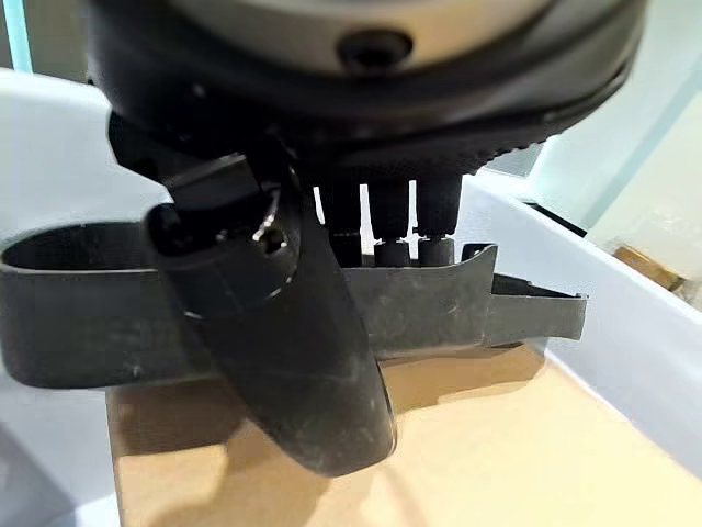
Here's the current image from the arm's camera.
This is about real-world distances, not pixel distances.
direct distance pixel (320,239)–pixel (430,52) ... 0.038 m
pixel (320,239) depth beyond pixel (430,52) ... 0.023 m
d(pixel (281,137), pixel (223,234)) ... 0.021 m
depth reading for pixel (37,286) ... 0.073 m
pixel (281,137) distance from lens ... 0.060 m
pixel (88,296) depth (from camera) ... 0.075 m
